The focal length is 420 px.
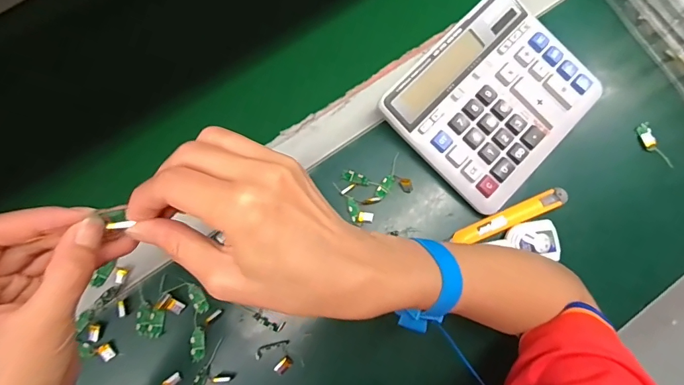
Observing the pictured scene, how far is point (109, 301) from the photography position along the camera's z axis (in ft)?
1.346

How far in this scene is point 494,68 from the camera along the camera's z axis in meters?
0.406

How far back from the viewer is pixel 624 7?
43.6cm

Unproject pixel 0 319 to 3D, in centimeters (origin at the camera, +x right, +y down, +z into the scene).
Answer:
(-15.8, 5.9, 21.1)

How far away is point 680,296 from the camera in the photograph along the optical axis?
1020mm

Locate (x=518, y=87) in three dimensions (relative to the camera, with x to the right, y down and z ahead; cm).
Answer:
(17.7, -10.6, 40.1)

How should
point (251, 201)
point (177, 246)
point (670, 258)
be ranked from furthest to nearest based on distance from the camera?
point (670, 258), point (177, 246), point (251, 201)

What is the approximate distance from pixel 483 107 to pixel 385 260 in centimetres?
23.4

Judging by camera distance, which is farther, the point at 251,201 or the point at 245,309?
the point at 245,309

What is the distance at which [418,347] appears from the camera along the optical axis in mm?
385

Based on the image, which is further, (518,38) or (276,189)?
(518,38)

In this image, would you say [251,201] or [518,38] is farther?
[518,38]

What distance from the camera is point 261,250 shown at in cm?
20.1

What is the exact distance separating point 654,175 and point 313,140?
1.160 feet

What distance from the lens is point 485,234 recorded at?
400mm

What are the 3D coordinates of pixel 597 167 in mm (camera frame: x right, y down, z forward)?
(271, -26, 421)

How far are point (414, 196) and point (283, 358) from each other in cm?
19.5

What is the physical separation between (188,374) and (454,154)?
1.037ft

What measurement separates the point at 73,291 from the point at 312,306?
0.117 m

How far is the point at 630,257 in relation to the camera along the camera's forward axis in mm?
394

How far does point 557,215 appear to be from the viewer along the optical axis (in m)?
0.418

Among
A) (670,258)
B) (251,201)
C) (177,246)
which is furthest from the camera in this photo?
(670,258)
